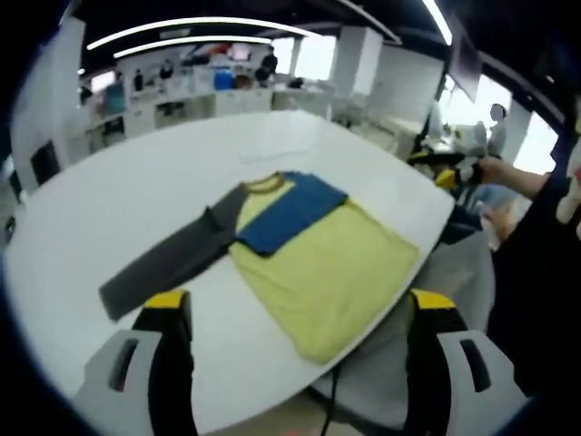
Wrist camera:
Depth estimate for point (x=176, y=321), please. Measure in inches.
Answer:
Roughly 2.5in.
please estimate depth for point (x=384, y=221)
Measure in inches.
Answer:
Roughly 19.1in.
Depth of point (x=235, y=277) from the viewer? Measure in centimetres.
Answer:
Roughly 30.9cm.
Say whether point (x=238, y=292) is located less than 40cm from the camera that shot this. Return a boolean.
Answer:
True
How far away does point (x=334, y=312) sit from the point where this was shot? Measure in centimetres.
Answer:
Roughly 28.5cm.
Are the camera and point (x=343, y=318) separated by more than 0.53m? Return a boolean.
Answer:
False
